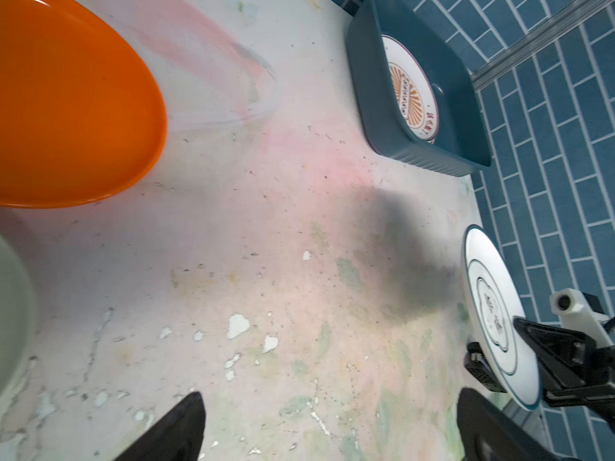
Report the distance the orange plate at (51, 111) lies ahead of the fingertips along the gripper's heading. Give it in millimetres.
Close to 139 millimetres.

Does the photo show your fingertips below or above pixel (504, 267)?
In the photo, the fingertips are below pixel (504, 267).

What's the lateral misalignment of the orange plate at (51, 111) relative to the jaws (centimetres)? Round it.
For the orange plate at (51, 111): 19 centimetres left.

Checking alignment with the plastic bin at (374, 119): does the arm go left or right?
I'd say right.

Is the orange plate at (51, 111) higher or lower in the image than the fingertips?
The orange plate at (51, 111) is higher in the image.

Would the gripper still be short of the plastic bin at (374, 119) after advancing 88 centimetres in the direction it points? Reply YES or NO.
NO.

